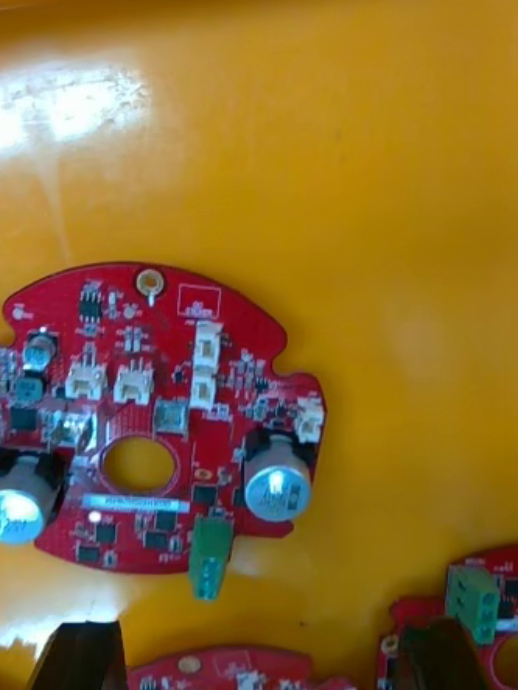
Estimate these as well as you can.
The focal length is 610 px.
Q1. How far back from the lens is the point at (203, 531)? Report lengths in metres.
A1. 0.161 metres

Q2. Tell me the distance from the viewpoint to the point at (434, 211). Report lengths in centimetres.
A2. 15.3 centimetres

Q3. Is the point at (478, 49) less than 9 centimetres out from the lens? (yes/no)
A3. no

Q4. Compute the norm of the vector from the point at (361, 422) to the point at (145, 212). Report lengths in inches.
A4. 3.1 inches

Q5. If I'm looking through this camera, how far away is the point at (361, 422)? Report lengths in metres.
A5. 0.166 metres

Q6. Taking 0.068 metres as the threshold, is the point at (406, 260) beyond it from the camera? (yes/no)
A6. yes

